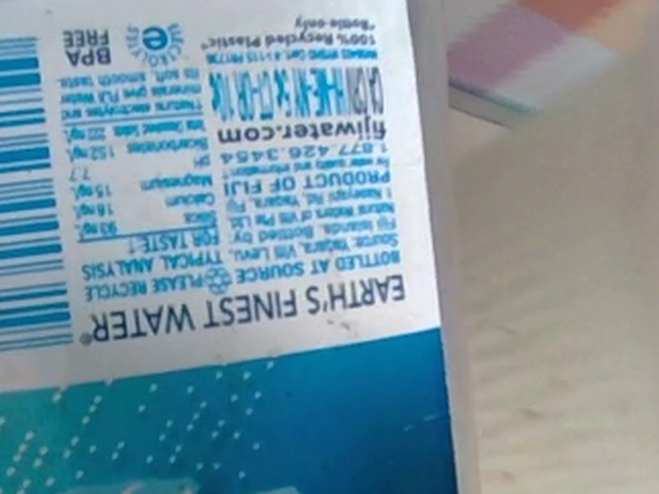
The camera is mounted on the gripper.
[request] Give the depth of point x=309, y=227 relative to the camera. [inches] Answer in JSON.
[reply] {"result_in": 2.3}
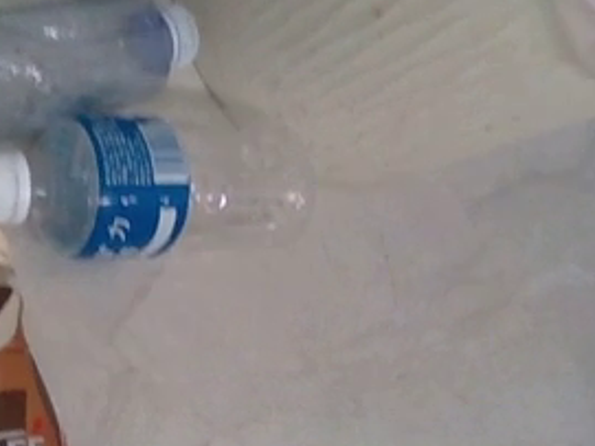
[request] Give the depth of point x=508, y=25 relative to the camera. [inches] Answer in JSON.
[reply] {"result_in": 13.9}
